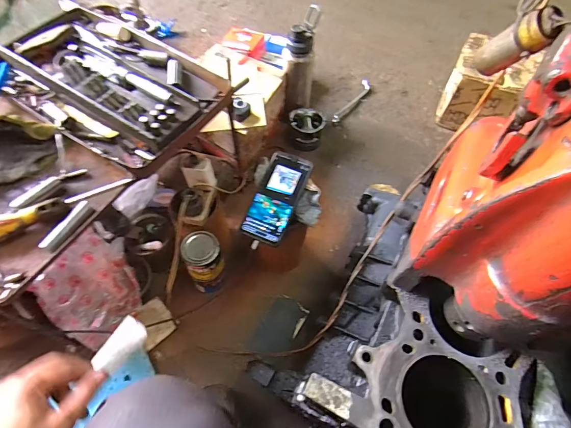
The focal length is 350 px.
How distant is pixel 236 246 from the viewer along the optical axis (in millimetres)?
782

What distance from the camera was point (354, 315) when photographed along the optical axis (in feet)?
1.996

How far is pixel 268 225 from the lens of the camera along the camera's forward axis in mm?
609

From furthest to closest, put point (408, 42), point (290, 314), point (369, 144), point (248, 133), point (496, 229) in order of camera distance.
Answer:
point (408, 42) > point (369, 144) > point (248, 133) > point (290, 314) > point (496, 229)

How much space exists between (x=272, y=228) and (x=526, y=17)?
0.428m

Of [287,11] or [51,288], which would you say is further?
[287,11]

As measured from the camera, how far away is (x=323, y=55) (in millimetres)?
1192

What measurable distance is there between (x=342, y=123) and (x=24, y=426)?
0.942m

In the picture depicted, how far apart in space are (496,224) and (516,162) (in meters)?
0.068

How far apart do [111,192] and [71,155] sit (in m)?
0.107

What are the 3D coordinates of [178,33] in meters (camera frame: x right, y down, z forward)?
(-0.376, -0.636, 1.238)

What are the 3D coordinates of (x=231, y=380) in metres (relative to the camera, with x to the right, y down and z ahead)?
(-0.102, 0.313, 0.661)

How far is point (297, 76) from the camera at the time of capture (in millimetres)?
882

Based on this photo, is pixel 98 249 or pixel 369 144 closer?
pixel 98 249

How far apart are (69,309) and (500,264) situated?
0.653 m

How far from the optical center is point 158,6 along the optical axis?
1.321 meters

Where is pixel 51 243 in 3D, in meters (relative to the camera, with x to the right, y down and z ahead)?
(-0.268, 0.034, 0.404)

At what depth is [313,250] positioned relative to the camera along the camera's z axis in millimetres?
804

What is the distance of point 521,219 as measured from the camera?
0.868ft

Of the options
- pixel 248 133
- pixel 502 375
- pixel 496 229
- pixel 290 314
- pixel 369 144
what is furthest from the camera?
pixel 369 144

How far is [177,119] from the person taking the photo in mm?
485

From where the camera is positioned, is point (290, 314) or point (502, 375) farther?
point (290, 314)

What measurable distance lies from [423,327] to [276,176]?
1.143 feet
